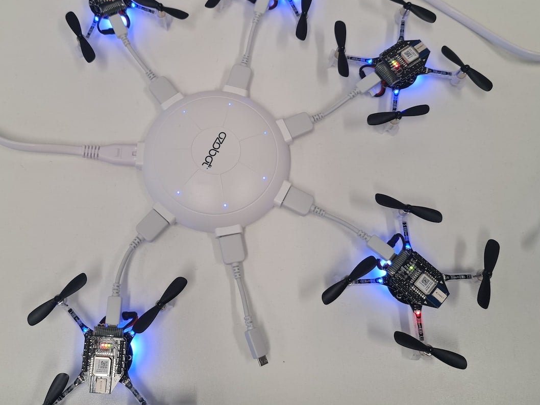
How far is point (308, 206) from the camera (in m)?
0.405
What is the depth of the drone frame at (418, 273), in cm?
39.7
